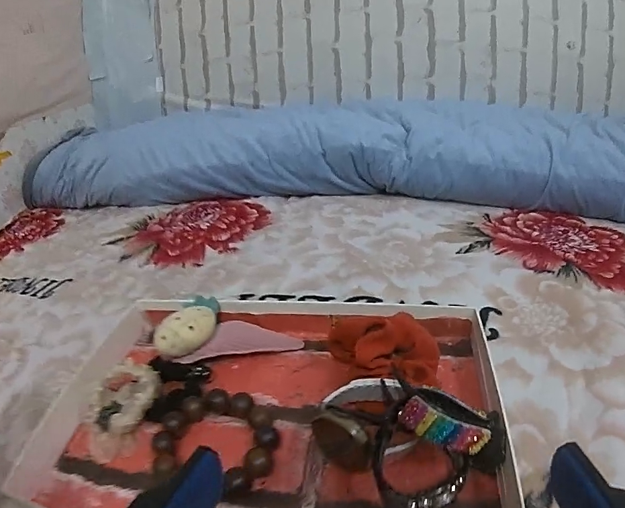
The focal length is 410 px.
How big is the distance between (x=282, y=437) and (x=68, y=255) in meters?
0.604

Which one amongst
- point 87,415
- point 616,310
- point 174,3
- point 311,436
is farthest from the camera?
point 174,3

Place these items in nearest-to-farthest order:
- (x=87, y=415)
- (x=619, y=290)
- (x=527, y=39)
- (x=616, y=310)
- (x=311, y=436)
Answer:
(x=311, y=436), (x=87, y=415), (x=616, y=310), (x=619, y=290), (x=527, y=39)

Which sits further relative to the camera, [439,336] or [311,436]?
[439,336]

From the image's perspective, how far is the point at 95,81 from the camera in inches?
46.64

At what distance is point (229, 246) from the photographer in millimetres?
603

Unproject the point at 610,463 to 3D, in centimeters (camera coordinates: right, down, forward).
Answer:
(19.9, 13.6, 19.8)

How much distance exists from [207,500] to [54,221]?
1.056 m

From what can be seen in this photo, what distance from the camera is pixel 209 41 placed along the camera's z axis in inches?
43.94

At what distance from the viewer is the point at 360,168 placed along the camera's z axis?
0.708 meters

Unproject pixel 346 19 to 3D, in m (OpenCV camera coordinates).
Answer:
(0.061, -0.639, 0.992)

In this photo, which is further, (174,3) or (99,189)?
(174,3)

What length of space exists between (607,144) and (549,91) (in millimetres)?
397

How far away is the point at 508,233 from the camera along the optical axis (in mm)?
554

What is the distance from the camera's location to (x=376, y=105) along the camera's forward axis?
2.725 ft

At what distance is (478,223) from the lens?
23.39 inches

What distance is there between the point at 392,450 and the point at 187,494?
0.553ft

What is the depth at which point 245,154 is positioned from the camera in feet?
2.510

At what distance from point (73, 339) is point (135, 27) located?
45.72 inches

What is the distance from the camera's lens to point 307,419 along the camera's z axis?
0.282 meters

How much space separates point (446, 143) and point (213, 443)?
599mm

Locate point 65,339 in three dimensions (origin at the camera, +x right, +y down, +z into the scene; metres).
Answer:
(-0.291, 0.082, 0.411)

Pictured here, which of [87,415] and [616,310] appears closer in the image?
[87,415]
